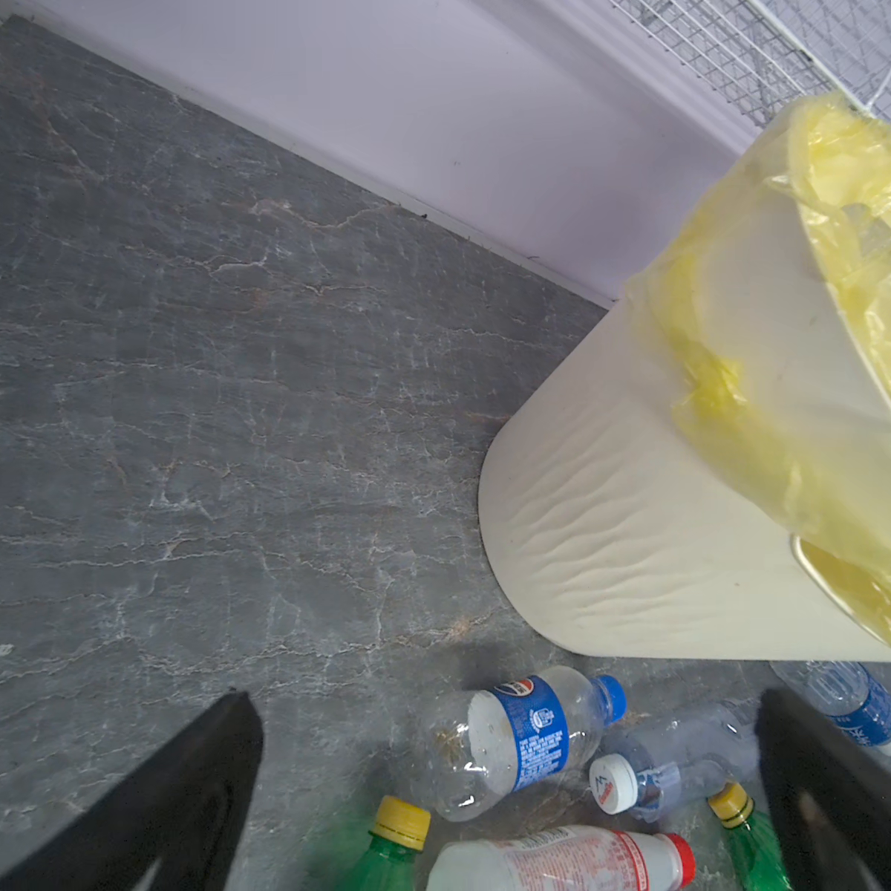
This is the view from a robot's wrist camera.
An arrow in the image starts at the white cap at <609, 774> and ends at the green bottle at <753, 846>. Ignoring vertical movement, which way does it point, left or right? -> Right
If I want to set a napkin beside the white cap at <609, 774> on the side facing the green bottle at <753, 846>, which side of the white cap at <609, 774> is that in the image, left or right? -> Right
